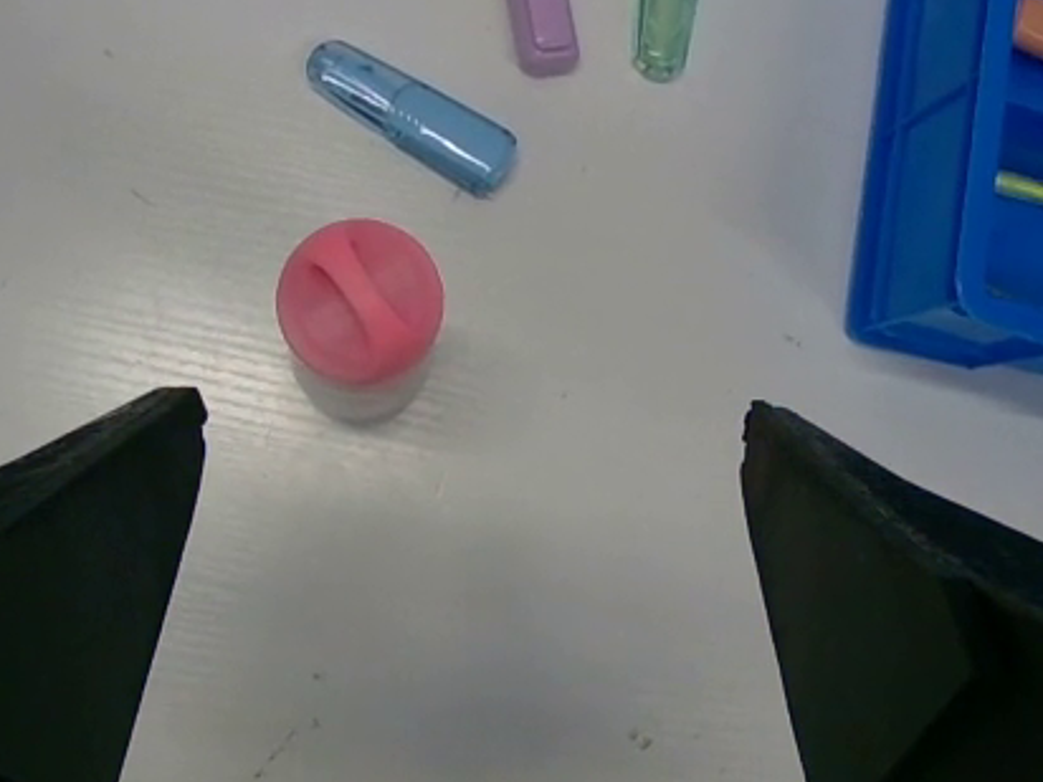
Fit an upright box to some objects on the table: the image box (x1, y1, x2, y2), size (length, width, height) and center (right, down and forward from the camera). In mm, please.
pink capped bottle: [276, 220, 443, 423], [42, 38, 131], [-48, -14, 299] mm

